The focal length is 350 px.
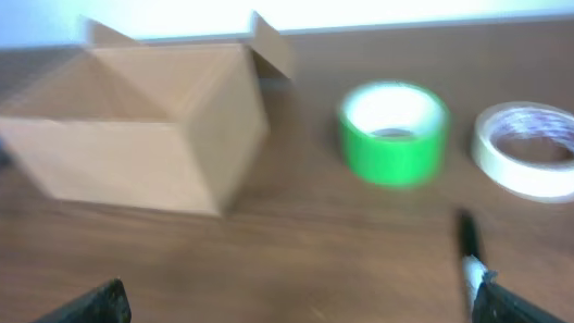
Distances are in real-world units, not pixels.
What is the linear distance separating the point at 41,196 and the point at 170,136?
213mm

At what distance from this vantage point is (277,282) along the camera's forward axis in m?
0.257

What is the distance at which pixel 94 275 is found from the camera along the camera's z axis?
29.0 cm

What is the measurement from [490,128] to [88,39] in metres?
0.429

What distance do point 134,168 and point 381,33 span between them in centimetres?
41.8

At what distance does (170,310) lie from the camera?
0.837 feet

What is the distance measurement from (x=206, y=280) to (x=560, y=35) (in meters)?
0.531

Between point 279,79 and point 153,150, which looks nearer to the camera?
point 153,150

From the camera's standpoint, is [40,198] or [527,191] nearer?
[527,191]

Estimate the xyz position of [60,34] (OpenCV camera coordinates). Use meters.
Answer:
(-0.456, -0.256, 0.730)

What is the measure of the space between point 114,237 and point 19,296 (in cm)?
7.9

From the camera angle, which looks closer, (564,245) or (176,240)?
(564,245)

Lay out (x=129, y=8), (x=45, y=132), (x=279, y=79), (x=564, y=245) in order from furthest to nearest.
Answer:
(x=129, y=8), (x=279, y=79), (x=45, y=132), (x=564, y=245)

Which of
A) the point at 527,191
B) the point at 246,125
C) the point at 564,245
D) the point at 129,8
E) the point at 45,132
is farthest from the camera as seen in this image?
the point at 129,8

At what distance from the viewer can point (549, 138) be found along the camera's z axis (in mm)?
316

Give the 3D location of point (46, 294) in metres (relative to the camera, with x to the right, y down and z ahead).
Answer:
(-0.191, 0.106, 0.284)

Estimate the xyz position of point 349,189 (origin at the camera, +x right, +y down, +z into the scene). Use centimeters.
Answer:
(5.6, 2.5, 31.3)

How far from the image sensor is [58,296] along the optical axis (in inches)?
11.05

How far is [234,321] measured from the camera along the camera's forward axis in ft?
0.790

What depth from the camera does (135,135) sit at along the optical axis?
27.3cm

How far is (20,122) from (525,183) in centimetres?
41.4

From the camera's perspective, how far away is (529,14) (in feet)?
1.669

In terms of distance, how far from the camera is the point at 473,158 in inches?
12.43
